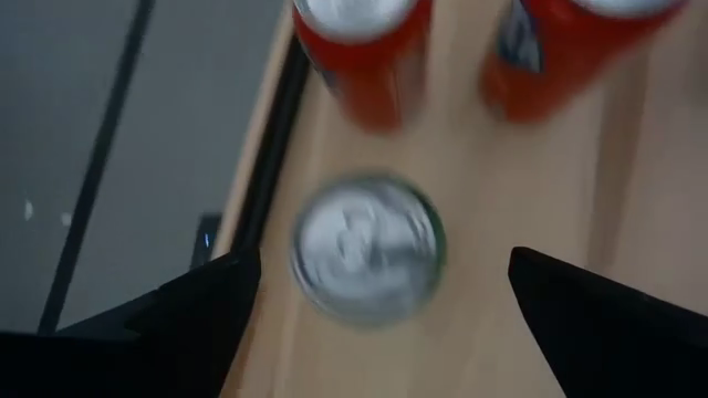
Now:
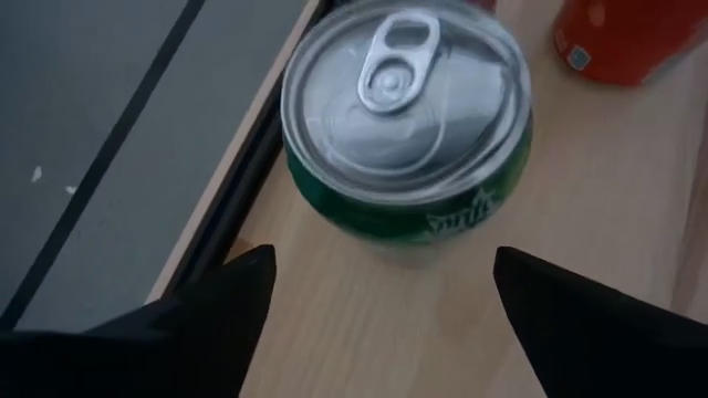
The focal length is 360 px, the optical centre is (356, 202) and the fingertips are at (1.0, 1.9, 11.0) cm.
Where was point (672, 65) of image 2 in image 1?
[570, 100]
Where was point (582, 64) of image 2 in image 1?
[500, 109]
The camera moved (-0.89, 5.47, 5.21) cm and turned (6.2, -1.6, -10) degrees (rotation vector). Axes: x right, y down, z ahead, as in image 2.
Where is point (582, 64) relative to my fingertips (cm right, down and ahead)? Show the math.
Match in image 1: (500, 109)
Lens distortion: small
With the camera's turn undone = (500, 109) rotated by (-6.2, 1.6, 10) degrees = (520, 175)
Disparity in y = 175 - 64 = 111 px
Pixels from centre = 175 - 202 = -27 px
Depth = (focal length * move down - pixels from centre * move ahead) / disparity = (360 * 5.47 - (-27) * 5.21) / 111 = (1969.2 - (-140.67)) / 111 = 2109.87 / 111 = 19.0 cm
Right of the camera: about 12.1 cm
Down from the camera: about -7.4 cm
From the fingertips = (right, down, depth) - fingertips = (12.1, -7.4, 19.0) - (1.0, 1.9, 11.0) = (11.1, -9.3, 8.0) cm
Would the fingertips close on that exact spot? no
